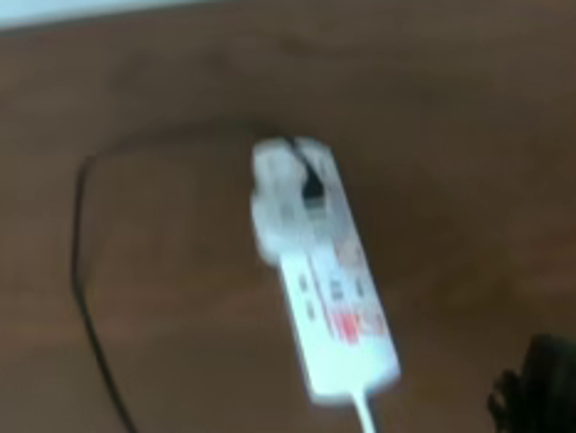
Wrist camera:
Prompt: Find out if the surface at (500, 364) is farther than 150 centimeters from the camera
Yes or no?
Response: No

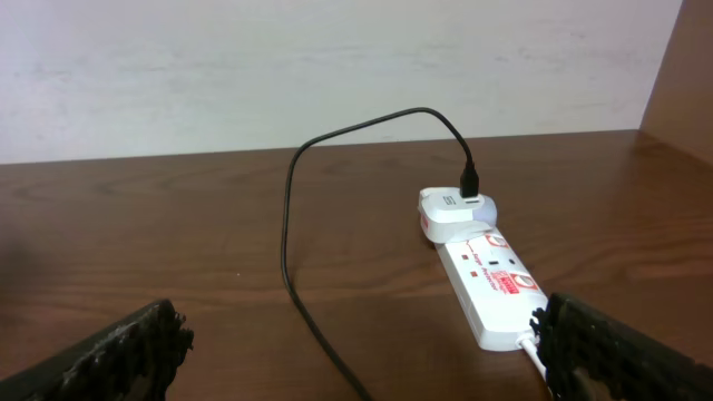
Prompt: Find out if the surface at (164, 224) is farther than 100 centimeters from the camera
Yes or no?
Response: No

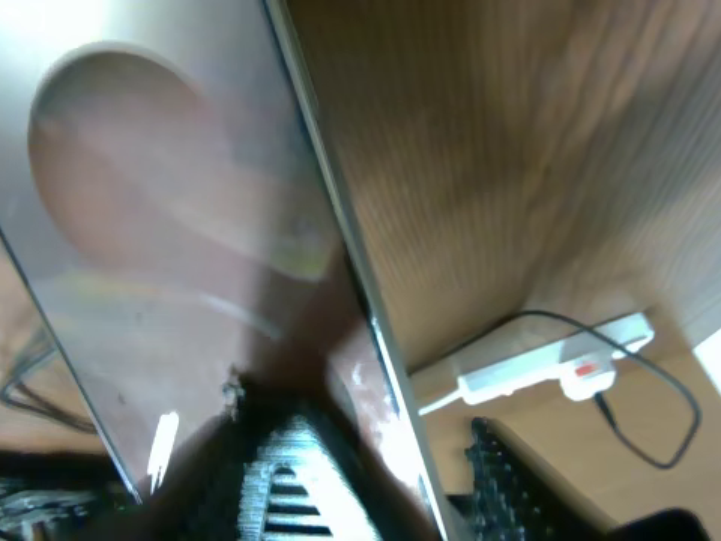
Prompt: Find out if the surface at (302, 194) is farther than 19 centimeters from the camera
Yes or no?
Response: No

